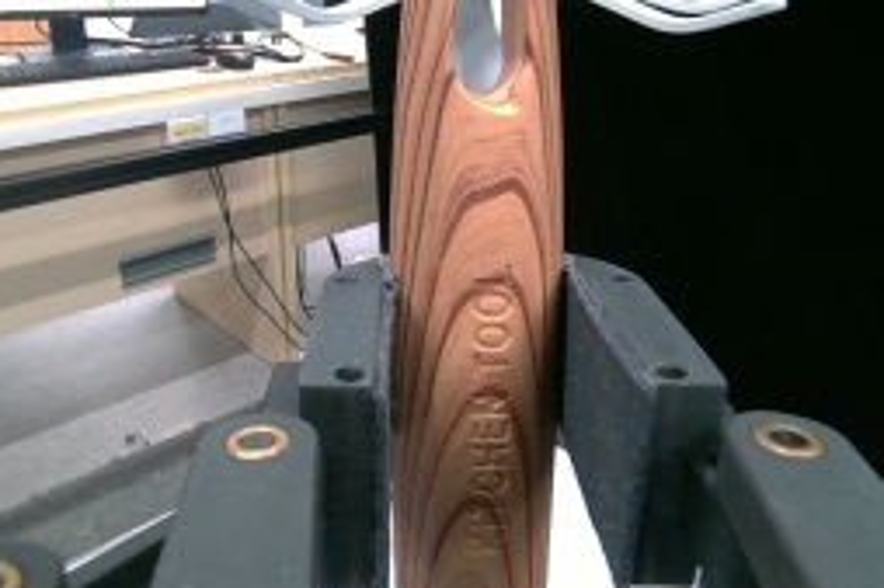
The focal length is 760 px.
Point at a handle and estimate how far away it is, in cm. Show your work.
Location: (478, 294)
Edges: (395, 278), (558, 278)
Size in the image = 558 − 395 = 163 px
Real size ≈ 2.2 cm
Distance from the camera = focal length × real size ÷ size in the image = 760 × 2.2 ÷ 163 = 10.3 cm
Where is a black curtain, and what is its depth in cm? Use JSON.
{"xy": [878, 241], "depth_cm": 102.8}
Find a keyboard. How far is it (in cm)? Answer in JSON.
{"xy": [113, 60], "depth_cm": 161.9}
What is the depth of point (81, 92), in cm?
142.8
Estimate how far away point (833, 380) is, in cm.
112.5
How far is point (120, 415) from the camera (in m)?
1.754
